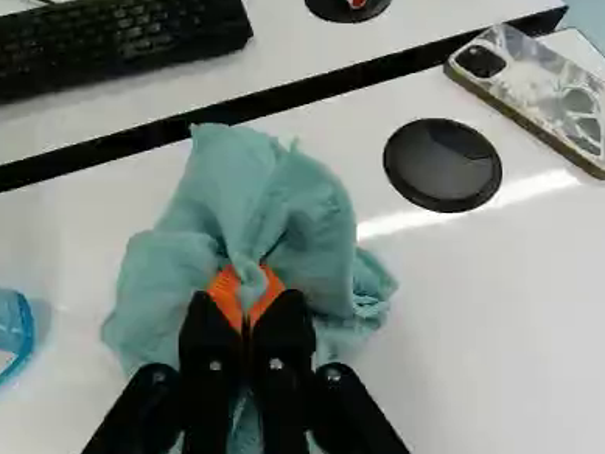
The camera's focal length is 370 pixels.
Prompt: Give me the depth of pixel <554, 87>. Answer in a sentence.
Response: Relative to the camera, pixel <554, 87> sits at a depth of 34.5 centimeters.

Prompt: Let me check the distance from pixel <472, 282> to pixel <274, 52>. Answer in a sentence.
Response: Between pixel <472, 282> and pixel <274, 52>, the distance is 27.0 centimeters.

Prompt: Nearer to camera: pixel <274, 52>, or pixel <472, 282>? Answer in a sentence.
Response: In the depth comparison of pixel <274, 52> and pixel <472, 282>, the closer one is pixel <472, 282>.

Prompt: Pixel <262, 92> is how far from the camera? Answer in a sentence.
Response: From the lens, pixel <262, 92> is about 34.5 centimeters away.

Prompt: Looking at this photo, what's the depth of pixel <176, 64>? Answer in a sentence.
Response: In this image, the depth of pixel <176, 64> is roughly 35.5 centimeters.

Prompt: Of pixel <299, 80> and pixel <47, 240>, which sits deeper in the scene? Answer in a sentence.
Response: Depth comparison of pixel <299, 80> and pixel <47, 240>: the farther is pixel <299, 80>.

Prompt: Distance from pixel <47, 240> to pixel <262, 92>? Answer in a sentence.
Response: The distance from pixel <262, 92> to pixel <47, 240> is 23.0 centimeters.

